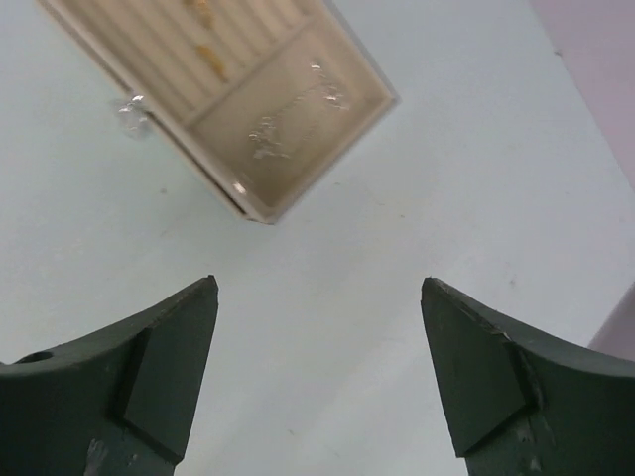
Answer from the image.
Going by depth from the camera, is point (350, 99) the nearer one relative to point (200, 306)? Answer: no
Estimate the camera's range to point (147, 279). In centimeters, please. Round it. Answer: 33 cm
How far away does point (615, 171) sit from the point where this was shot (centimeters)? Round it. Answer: 52 cm
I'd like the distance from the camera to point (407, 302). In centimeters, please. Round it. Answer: 42 cm
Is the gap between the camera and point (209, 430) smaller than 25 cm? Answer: no
